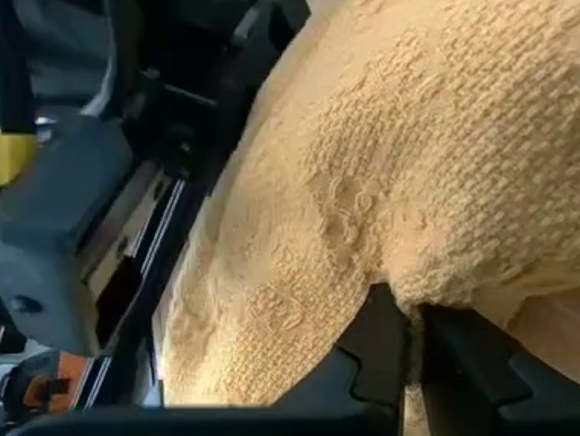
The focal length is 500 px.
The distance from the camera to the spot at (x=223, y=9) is 6.9 inches.
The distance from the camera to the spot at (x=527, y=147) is 3.3 inches.
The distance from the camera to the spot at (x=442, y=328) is 3.1 inches.
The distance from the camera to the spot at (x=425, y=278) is 3.6 inches.
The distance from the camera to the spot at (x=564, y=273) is 3.5 inches.
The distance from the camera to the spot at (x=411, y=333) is 3.7 inches.
